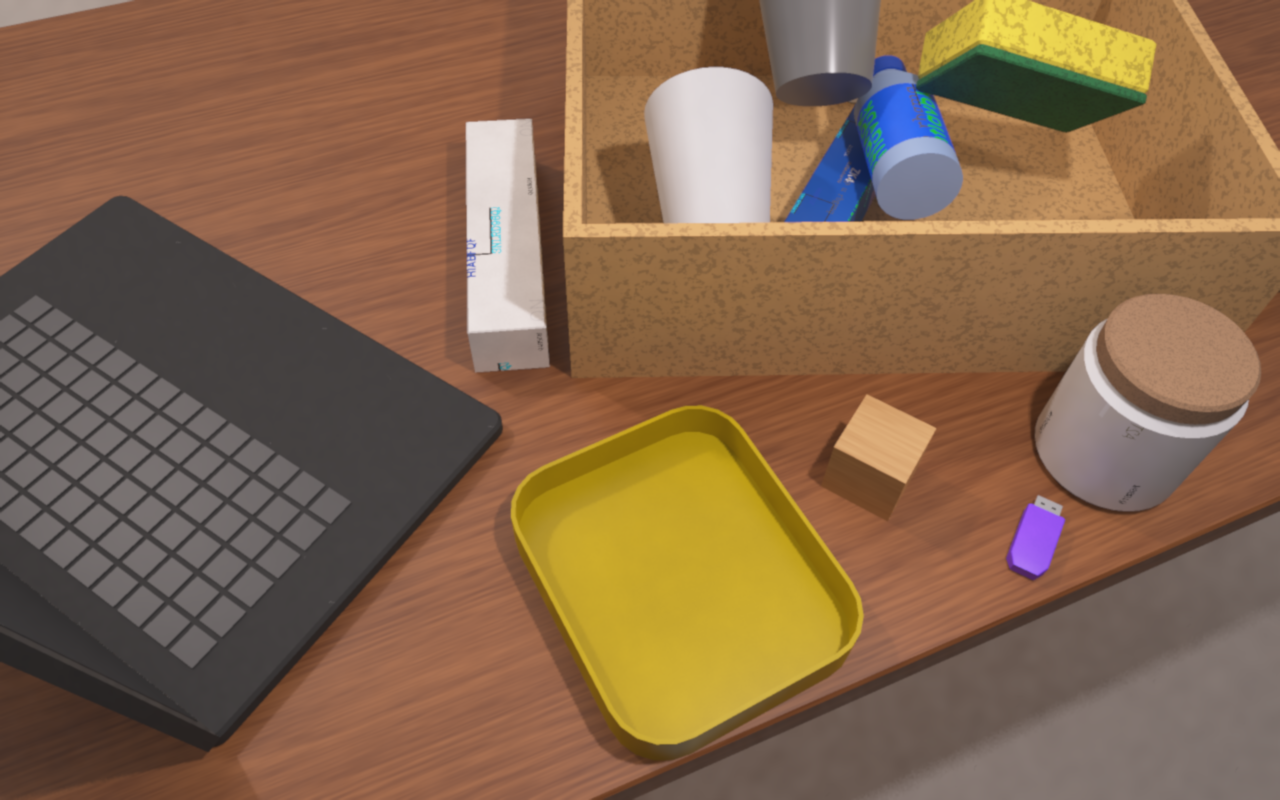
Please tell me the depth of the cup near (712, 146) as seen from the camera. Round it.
It's 56 cm away.
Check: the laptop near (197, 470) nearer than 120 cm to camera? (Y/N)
Y.
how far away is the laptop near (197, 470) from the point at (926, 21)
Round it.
Estimated: 59 cm.
